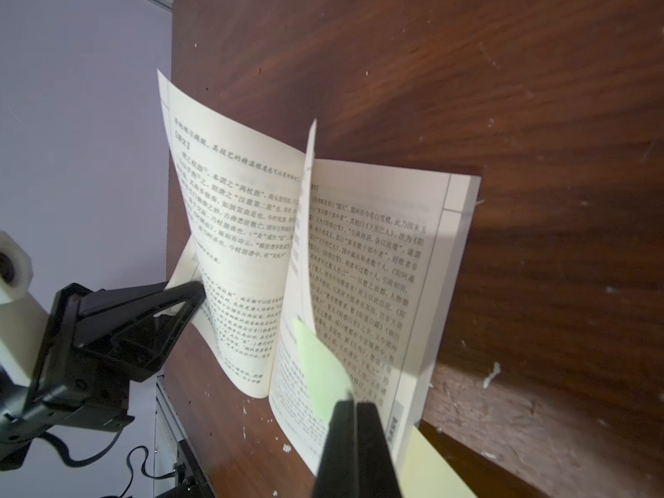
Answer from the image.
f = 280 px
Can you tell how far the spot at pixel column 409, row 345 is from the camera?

The spot at pixel column 409, row 345 lies at roughly 0.145 m from the camera.

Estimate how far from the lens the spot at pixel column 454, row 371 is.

The spot at pixel column 454, row 371 is at a depth of 0.129 m.

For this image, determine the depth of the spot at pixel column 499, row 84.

The distance between the lens and the spot at pixel column 499, row 84 is 0.118 m.

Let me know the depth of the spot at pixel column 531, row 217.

The scene depth at the spot at pixel column 531, row 217 is 0.108 m.

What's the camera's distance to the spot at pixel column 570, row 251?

The distance between the camera and the spot at pixel column 570, row 251 comes out to 0.098 m.

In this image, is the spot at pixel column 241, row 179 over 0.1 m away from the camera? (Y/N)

Y

